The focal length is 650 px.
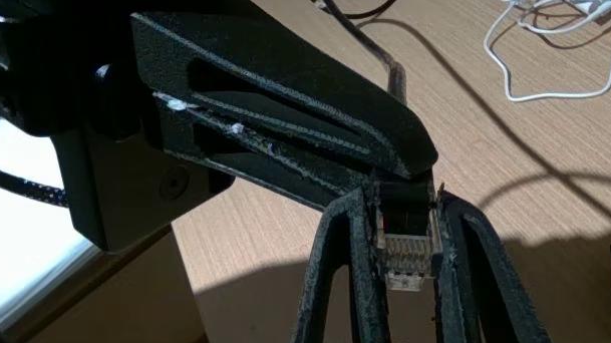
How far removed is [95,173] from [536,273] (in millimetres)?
326

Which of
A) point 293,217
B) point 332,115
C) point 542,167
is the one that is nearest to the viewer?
point 332,115

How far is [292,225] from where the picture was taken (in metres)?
0.59

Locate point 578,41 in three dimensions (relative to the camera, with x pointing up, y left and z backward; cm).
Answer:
(10.6, -22.4, -53.2)

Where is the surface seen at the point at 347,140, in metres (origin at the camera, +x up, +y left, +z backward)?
(0.006, -0.009, -0.138)

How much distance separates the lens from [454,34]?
0.62m

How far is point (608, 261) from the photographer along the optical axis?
400mm

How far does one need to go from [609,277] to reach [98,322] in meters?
1.36

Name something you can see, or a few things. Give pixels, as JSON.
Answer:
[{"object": "thin white cord", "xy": [556, 30]}, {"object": "ethernet cable plug", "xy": [405, 243]}]

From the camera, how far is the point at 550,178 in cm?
46.4

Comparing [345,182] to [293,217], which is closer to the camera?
[345,182]

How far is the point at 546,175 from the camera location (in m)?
0.47

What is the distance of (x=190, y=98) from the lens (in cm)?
16.2

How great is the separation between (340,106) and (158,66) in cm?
5.1

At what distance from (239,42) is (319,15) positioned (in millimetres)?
644

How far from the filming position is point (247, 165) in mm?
164

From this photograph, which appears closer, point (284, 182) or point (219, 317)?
point (284, 182)

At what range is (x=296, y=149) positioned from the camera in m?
0.15
